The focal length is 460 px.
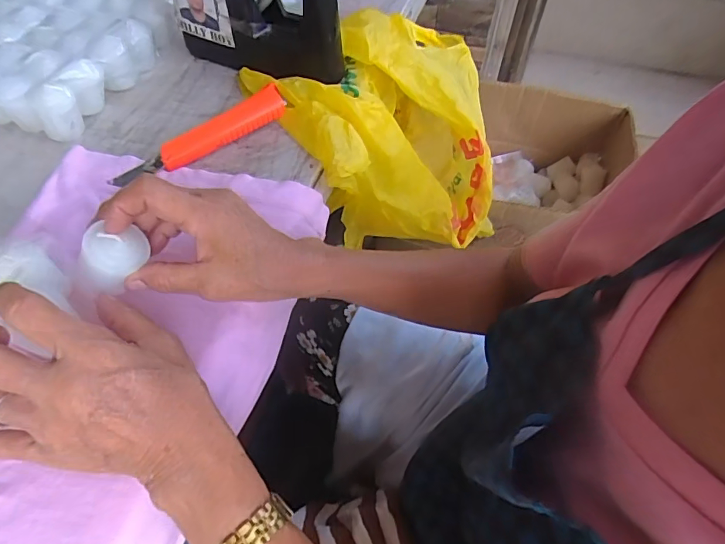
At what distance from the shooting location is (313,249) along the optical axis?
32.4 cm

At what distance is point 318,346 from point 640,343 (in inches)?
14.28

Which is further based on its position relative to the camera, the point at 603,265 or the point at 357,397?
the point at 357,397

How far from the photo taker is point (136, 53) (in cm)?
46.9

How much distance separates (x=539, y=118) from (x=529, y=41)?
7.30 inches

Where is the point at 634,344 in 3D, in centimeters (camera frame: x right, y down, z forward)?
(11.6, 3.0, 19.9)

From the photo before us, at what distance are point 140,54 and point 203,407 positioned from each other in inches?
15.76

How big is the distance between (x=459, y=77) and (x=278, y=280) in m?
0.36

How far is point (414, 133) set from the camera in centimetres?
61.9

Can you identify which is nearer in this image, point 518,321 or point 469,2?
point 518,321

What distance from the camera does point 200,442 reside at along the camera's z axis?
0.25 meters

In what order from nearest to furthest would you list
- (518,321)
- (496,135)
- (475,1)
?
1. (518,321)
2. (475,1)
3. (496,135)

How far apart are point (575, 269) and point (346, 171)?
20.3cm

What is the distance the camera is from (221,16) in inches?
17.31

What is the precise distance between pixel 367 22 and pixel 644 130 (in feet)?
3.16

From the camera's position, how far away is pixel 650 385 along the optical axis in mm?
184

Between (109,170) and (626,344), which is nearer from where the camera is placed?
(626,344)

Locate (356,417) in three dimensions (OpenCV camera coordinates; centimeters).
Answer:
(-0.7, 15.5, 50.3)

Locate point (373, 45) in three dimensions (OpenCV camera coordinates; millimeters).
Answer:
(12, -235, 466)

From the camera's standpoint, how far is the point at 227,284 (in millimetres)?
292

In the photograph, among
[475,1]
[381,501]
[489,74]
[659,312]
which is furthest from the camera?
[489,74]

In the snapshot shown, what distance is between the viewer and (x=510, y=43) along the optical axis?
0.89 metres

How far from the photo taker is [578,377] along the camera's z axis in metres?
0.22
